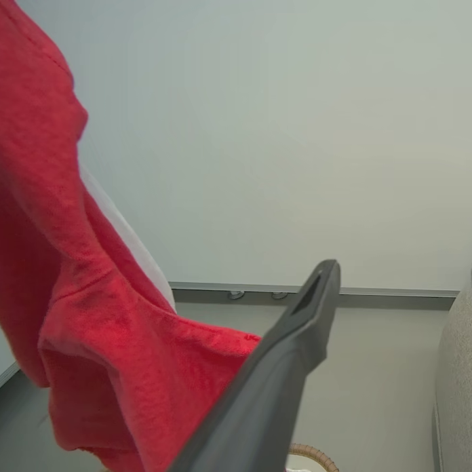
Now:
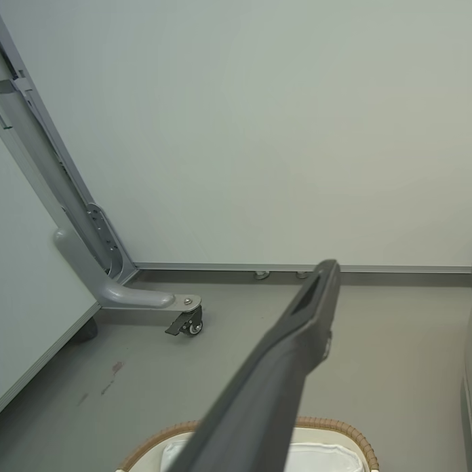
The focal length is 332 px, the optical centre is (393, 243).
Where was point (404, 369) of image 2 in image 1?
[377, 393]
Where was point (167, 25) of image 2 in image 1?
[155, 49]
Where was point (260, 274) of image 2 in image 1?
[234, 294]
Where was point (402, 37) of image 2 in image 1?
[383, 74]
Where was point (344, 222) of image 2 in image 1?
[322, 244]
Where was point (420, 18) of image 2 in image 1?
[399, 58]
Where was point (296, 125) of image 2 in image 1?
[278, 150]
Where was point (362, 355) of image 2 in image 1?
[335, 378]
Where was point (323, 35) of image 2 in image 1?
[308, 68]
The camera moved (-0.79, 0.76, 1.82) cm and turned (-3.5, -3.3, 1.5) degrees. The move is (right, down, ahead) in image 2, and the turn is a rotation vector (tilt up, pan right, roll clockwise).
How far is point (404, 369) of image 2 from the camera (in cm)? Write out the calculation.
Match in image 1: (377, 393)
Lens distortion: small
Without the rotation = (377, 393) rotated by (3.5, 3.3, -1.5) degrees = (400, 369)
Disparity in x = 400 − 404 = -4 px, too small to triangulate
Depth by eye ≈ 62.0 cm
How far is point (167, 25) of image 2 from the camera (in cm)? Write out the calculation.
Match in image 1: (155, 49)
Lens distortion: too large to triangulate
Depth by eye ≈ 50.0 cm
